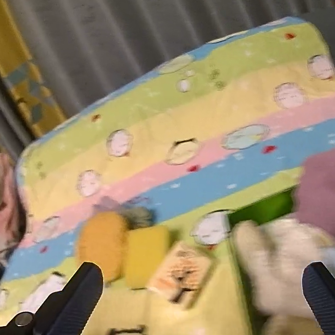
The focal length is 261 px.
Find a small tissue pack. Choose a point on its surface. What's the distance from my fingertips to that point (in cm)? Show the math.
Where the fingertips would meet: pixel (205, 262), depth: about 12.9 cm
Small tissue pack: pixel (182, 275), depth: about 30.0 cm
Forward = object depth - fingertip depth = 30.0 - 12.9 = 17.1 cm
Right of the fingertips: about -2.6 cm
Down from the fingertips: about 6.5 cm
Straight-line distance = sqrt(forward^2 + right^2 + down^2) = sqrt(17.1^2 + (-2.6)^2 + 6.5^2) = 18.5 cm
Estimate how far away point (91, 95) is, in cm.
99.8
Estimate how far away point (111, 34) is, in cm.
87.8
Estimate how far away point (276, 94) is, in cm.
60.7
